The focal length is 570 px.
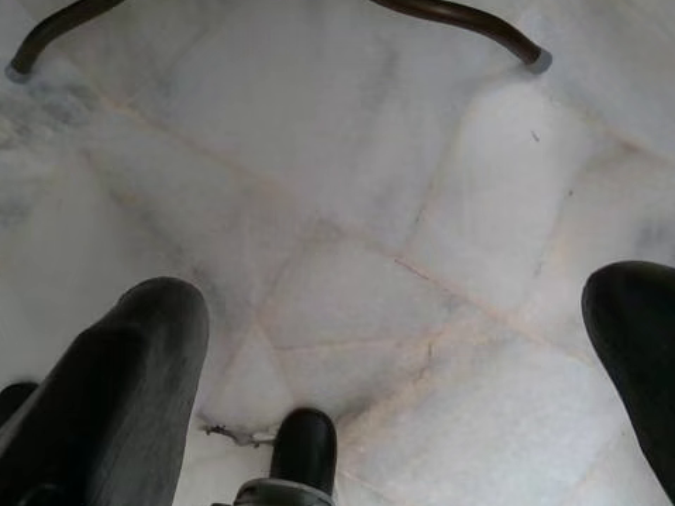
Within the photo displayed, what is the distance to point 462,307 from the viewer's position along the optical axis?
0.642m

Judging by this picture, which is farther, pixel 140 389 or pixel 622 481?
pixel 622 481

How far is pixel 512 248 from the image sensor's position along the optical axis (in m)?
0.651

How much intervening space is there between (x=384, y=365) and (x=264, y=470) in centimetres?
17.7

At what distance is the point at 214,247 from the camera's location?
2.146ft

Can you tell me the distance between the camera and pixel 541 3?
69.2cm

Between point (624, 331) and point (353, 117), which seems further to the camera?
point (353, 117)

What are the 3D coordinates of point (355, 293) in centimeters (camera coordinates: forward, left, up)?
(64.5, -2.0, -4.7)

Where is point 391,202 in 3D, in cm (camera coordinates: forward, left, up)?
(65.9, -6.1, 5.7)

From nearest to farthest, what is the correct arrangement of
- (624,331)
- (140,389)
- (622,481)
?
(140,389) < (624,331) < (622,481)

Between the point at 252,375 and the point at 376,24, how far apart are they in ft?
1.433

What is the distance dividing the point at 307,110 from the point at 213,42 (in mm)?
143

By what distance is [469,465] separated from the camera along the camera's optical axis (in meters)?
0.621

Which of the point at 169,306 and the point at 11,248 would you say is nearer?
the point at 169,306

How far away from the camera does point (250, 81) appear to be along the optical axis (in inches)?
26.74

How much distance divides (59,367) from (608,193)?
2.263 ft

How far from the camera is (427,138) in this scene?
66.9 centimetres

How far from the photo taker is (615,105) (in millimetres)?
677

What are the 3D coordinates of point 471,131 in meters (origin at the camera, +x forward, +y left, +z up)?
(0.670, -0.154, 0.140)

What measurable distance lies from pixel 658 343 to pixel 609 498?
0.642m

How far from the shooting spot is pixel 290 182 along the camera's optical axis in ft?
2.174

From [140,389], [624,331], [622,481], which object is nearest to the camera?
[140,389]
